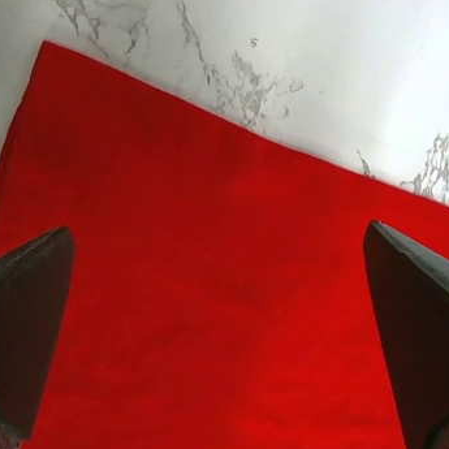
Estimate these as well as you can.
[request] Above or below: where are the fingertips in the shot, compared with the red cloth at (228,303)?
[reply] Above
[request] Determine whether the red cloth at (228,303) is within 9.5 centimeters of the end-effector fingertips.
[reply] Yes
